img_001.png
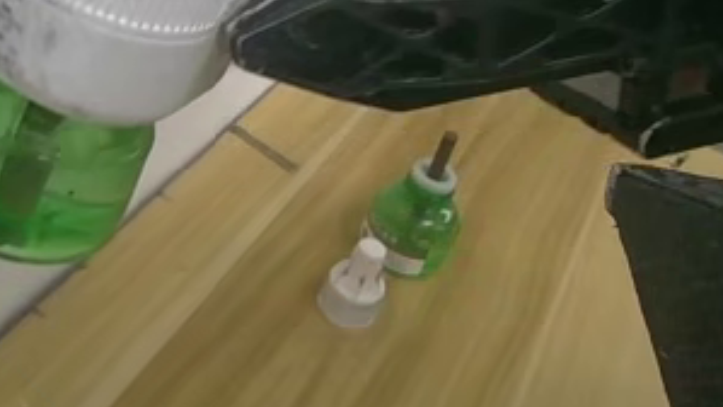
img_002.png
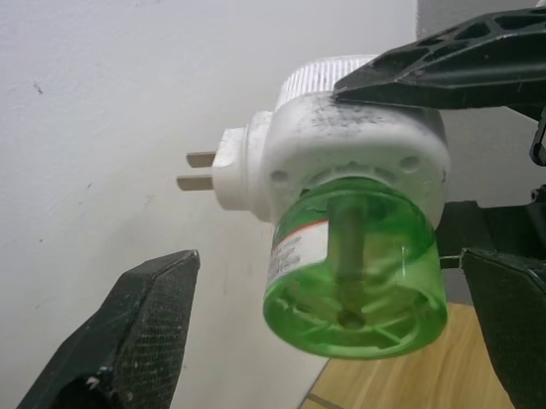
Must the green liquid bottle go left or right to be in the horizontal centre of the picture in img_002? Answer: Left.
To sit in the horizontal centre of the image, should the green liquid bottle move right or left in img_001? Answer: Right.
